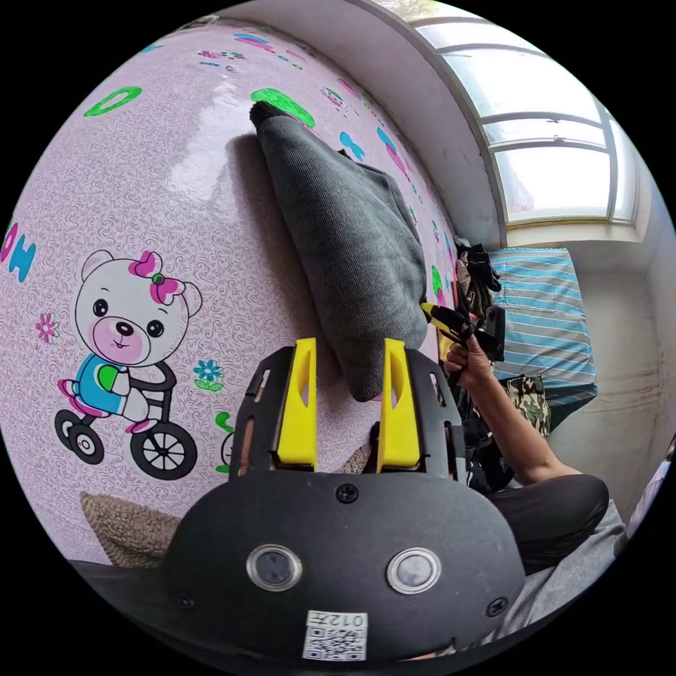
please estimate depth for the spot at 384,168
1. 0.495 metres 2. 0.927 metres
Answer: 1
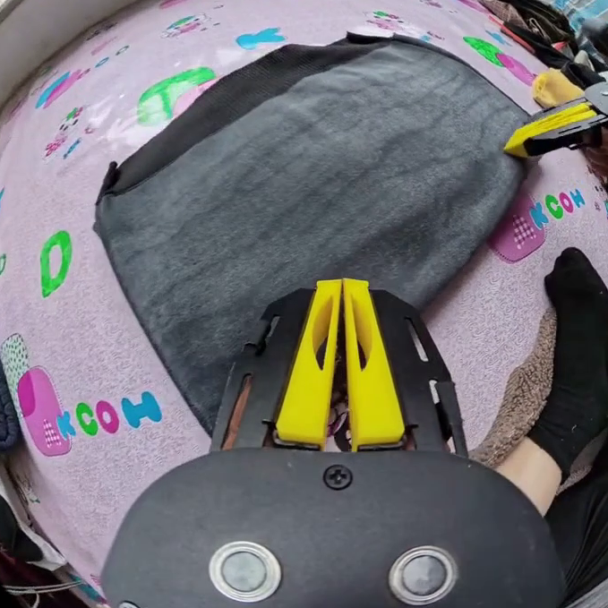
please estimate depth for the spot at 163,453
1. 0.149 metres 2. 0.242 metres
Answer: 2
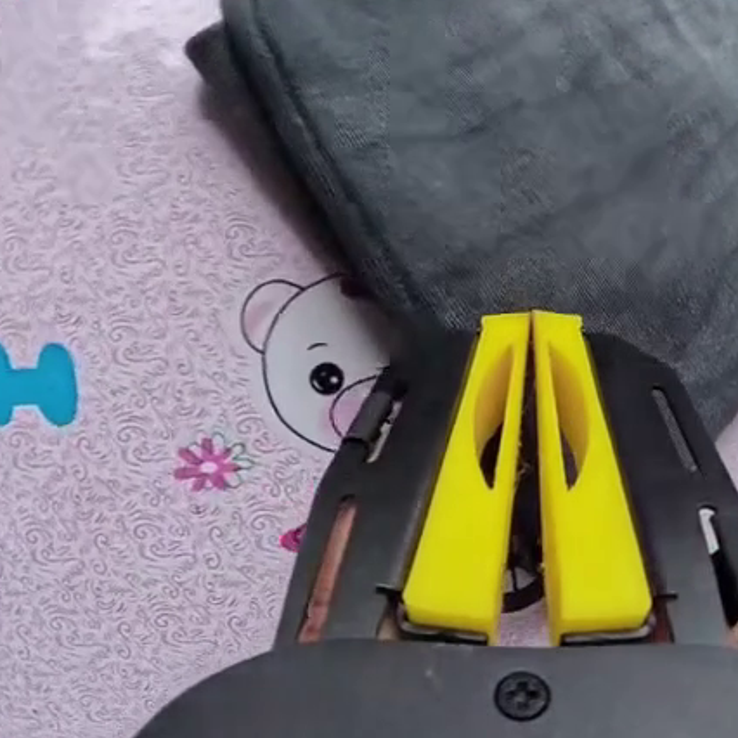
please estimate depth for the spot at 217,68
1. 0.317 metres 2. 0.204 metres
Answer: 2
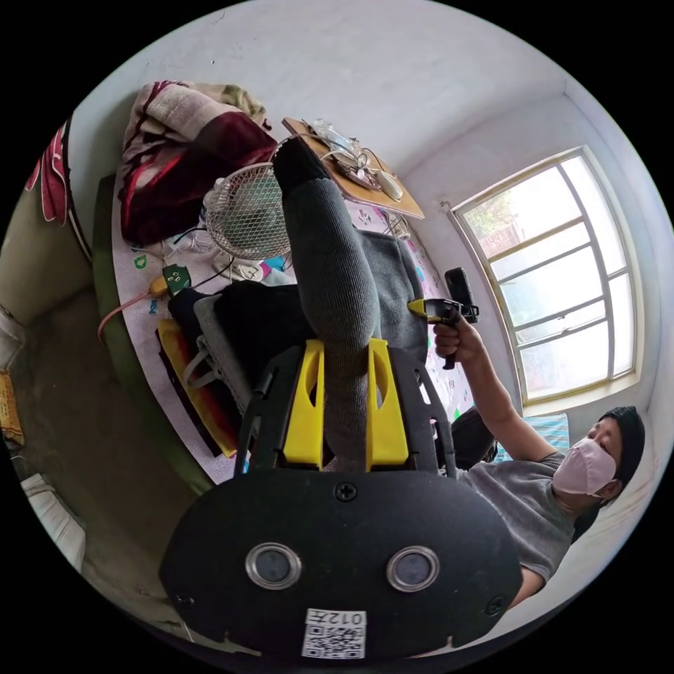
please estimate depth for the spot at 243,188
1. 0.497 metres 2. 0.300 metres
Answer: 2
